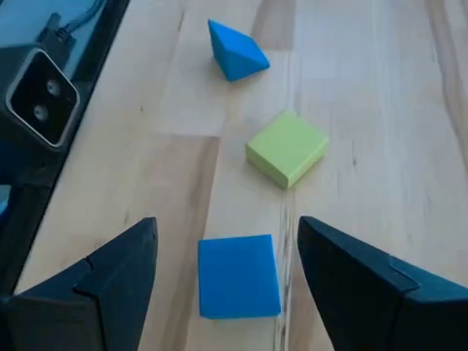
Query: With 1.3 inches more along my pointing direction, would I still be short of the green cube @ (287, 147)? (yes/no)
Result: yes
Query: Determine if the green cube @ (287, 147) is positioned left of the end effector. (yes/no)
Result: no
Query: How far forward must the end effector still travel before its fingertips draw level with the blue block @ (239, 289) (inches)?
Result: 0.2 inches
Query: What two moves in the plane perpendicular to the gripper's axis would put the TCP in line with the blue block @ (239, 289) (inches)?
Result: right 0.2 inches / down 1.2 inches
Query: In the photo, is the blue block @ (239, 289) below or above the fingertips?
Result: below
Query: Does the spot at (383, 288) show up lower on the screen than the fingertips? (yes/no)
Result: yes
